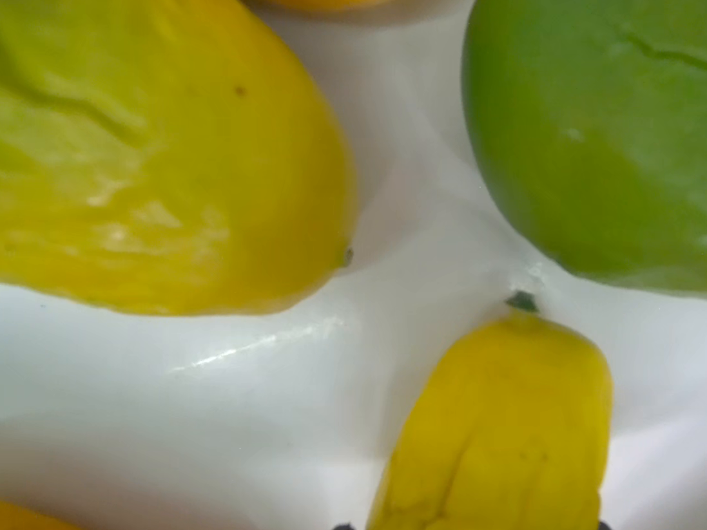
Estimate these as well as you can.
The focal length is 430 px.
**Length of the straight line joining the point at column 288, row 360 and the point at column 488, row 491? (Unit: millimetres)**
59

**So which is further, the point at column 374, row 474 or the point at column 529, row 146?**
point at column 374, row 474

**From this vantage point, how far off is the point at column 669, row 194? (Unit: millimetres)**
54

**Find the real distance, not the image one, between the point at column 388, row 77 and the point at column 529, row 146. (Unit: millimetres)**
40

**From the camera, how far is the point at column 288, row 360? (Unit: millimetres)**
113

**How far into the scene is the point at column 488, row 491, counting from the camera? (Unit: millimetres)**
71

**distance camera the point at column 693, row 264
(Unit: millimetres)**
56

